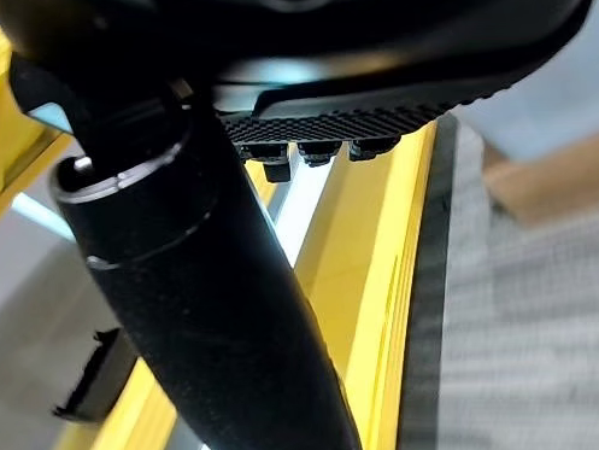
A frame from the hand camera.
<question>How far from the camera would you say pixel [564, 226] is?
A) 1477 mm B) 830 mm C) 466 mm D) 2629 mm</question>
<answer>B)</answer>
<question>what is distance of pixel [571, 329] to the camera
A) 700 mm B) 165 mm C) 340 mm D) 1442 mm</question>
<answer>A)</answer>
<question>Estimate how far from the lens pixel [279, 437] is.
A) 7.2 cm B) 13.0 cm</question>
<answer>A)</answer>
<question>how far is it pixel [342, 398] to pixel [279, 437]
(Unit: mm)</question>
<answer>18 mm</answer>
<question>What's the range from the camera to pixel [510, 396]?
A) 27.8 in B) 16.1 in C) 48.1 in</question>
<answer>A)</answer>
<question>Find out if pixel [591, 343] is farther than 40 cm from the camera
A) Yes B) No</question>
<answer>A)</answer>
